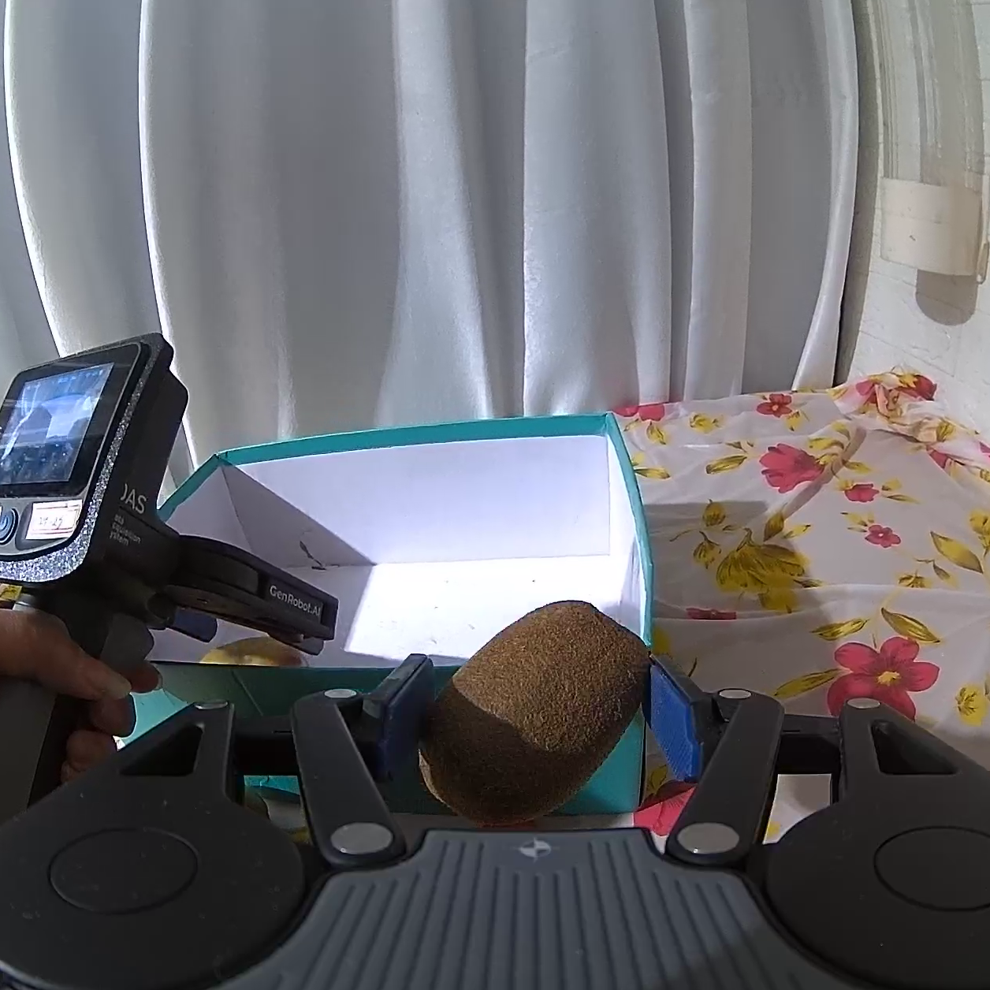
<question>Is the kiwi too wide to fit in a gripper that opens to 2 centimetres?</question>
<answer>yes</answer>
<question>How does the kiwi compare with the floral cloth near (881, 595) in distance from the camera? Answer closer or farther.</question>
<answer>closer</answer>
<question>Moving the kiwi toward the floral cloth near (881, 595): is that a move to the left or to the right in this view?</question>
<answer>right</answer>
